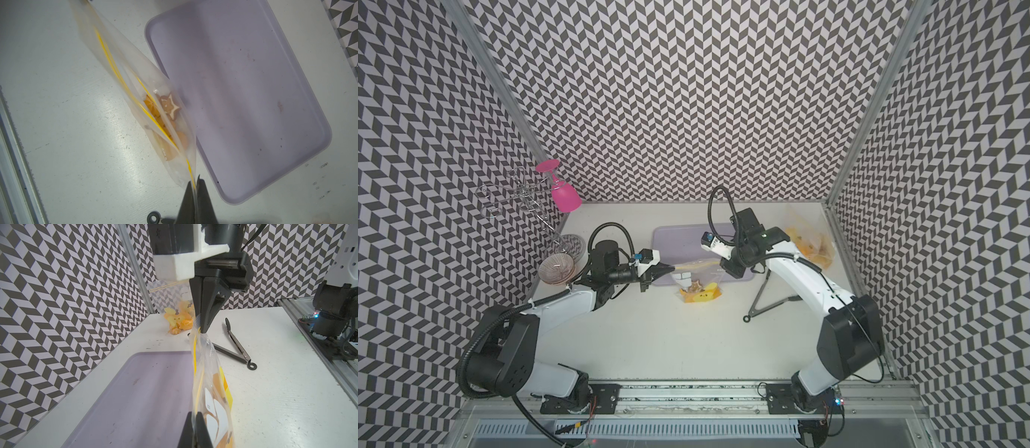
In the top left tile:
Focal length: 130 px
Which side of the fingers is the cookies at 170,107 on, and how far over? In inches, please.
left 1.1 in
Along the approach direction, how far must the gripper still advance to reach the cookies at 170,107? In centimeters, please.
about 16.9 cm
